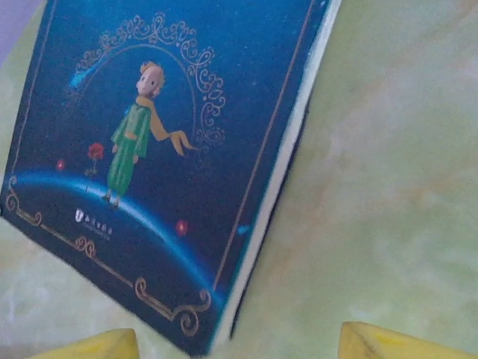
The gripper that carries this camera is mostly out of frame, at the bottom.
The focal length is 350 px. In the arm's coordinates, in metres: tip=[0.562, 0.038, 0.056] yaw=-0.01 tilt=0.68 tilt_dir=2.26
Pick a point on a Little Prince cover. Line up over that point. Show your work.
Little Prince cover: pixel (166, 140)
Going straight down, the gripper lands at: (284, 311)
Error right in the image: about -0.039 m
Error up in the image: about 0.064 m
Image right, in the arm's axes = (cos(yaw), sin(yaw)) = (cos(-0.01), sin(-0.01)) = (1.000, -0.010)
Image up, in the arm's axes = (-sin(yaw), cos(yaw)) = (0.010, 1.000)
Move = error right * image right + error up * image up = -0.039 * (1.000, -0.010) + 0.064 * (0.010, 1.000) = (-0.038, 0.064) m
Target = tip + move = (0.562, 0.038) + (-0.038, 0.064) = (0.524, 0.102) m
Distance to move = sqrt((-0.038)^2 + 0.064^2) = 0.074 m
Lined up already (within 0.02 m)? 0.074 >= 0.02, so no
